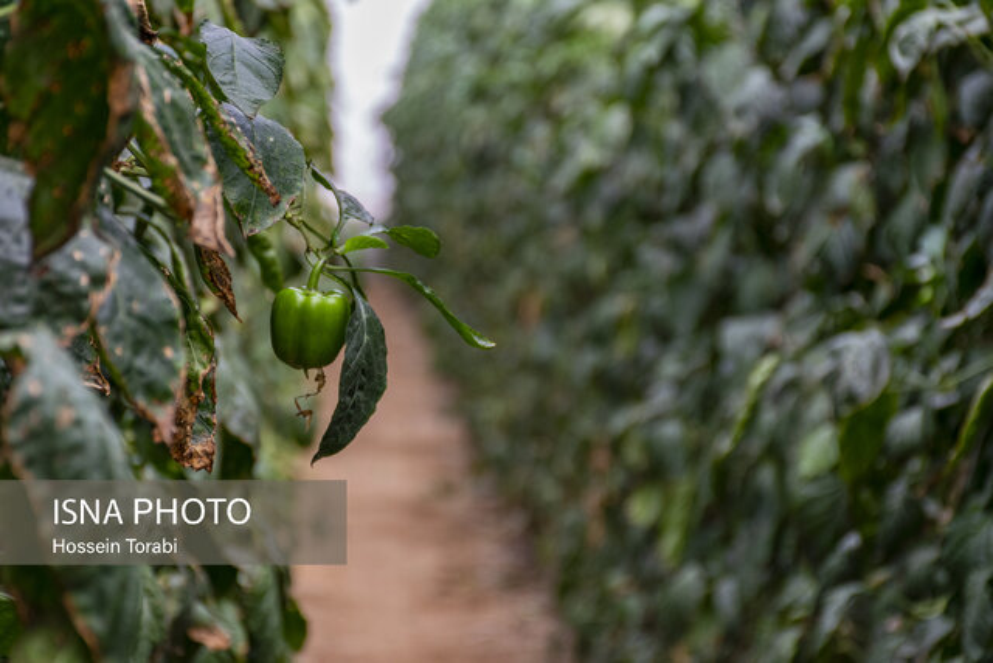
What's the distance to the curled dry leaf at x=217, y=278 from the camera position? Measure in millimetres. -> 1320 mm
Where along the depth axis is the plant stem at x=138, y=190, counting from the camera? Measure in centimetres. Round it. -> 119 cm
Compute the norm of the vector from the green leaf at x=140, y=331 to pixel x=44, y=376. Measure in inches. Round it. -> 4 in
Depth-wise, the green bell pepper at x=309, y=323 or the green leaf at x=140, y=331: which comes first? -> The green leaf
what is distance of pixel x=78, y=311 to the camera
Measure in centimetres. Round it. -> 104 cm
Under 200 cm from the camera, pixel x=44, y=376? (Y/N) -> Y
